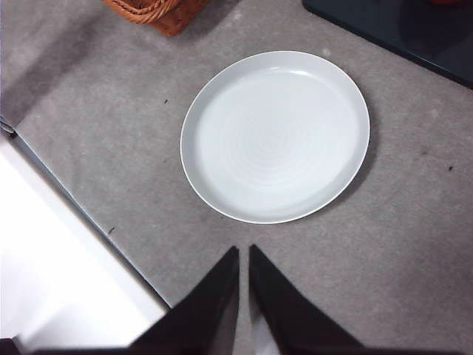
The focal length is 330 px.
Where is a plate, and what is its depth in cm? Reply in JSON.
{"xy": [275, 134], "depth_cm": 33.8}
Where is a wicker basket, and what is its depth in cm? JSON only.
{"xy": [168, 15], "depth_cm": 38.4}
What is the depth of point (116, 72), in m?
0.43
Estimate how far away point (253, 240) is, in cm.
31.0
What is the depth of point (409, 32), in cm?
33.5
